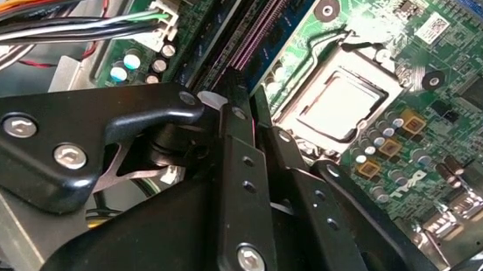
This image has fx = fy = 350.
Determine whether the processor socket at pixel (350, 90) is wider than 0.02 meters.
yes
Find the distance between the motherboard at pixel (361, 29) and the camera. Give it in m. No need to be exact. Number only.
0.17
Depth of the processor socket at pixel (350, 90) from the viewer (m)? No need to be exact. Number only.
0.18
